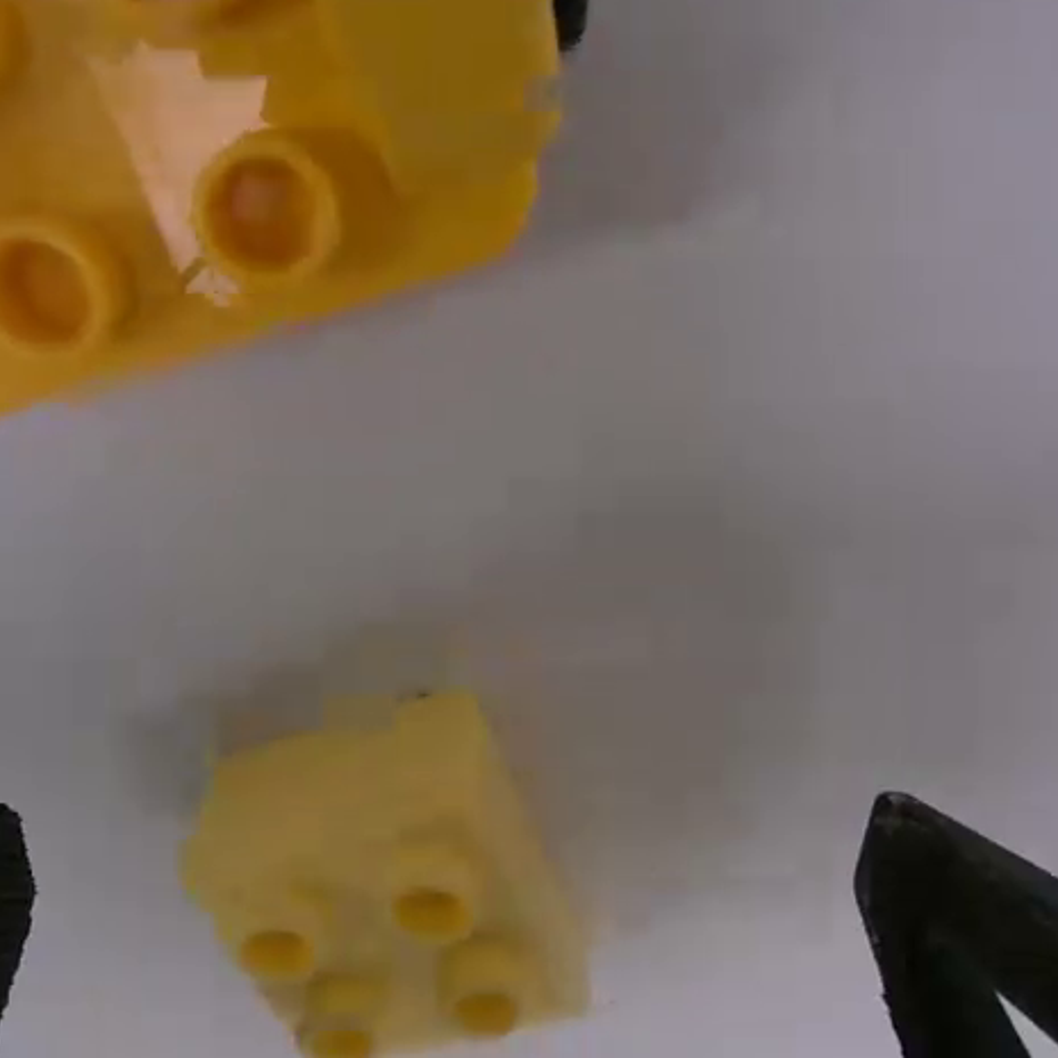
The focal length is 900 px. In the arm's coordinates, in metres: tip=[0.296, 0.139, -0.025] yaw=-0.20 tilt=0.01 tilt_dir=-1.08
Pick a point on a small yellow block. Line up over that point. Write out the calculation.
Small yellow block: pixel (399, 888)
Where the gripper would land: (441, 849)
Offset right in the picture: about -0.004 m
Offset up in the picture: about 0.000 m
Picture right, in the arm's axes = (cos(yaw), sin(yaw)) = (cos(-0.20), sin(-0.20)) = (0.980, -0.199)
Picture up, in the arm's axes = (-sin(yaw), cos(yaw)) = (0.199, 0.980)
Move = offset right * picture right + offset up * picture up = -0.004 * (0.980, -0.199) + 0.000 * (0.199, 0.980) = (-0.004, 0.001) m
New position = tip + move = (0.296, 0.139) + (-0.004, 0.001) = (0.292, 0.140) m
Distance to move = sqrt((-0.004)^2 + 0.001^2) = 0.004 m
Lined up to begin with (within 0.02 m)? 0.004 < 0.02, so yes
